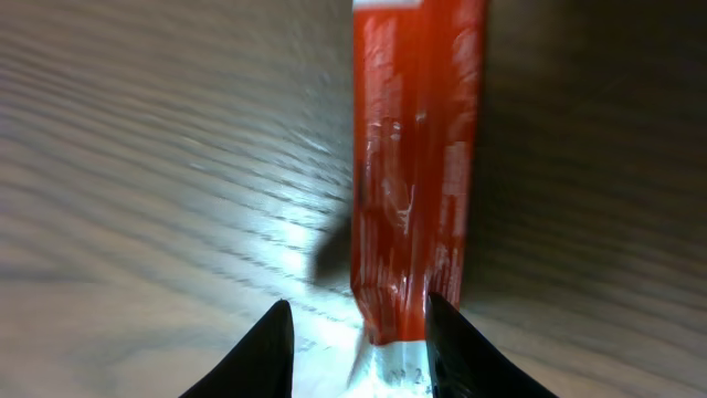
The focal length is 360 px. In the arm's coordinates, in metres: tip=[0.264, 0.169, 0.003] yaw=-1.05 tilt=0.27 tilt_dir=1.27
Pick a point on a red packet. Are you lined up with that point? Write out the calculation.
Red packet: at (418, 40)
Where the gripper would land: (355, 311)
Offset right in the image ≈ 0.014 m
Offset up in the image ≈ 0.072 m
Image right, in the arm's axes = (cos(yaw), sin(yaw)) = (cos(-1.05), sin(-1.05)) = (0.498, -0.867)
Image up, in the arm's axes = (-sin(yaw), cos(yaw)) = (0.867, 0.498)
Move = offset right × image right + offset up × image up = 0.014 × (0.498, -0.867) + 0.072 × (0.867, 0.498) = (0.069, 0.024) m
Target = tip + move = (0.264, 0.169) + (0.069, 0.024) = (0.333, 0.193) m
Length of the move = √(0.069² + 0.024²) = 0.073 m
Lined up (within 0.02 m)? 0.073 ≥ 0.02, so no
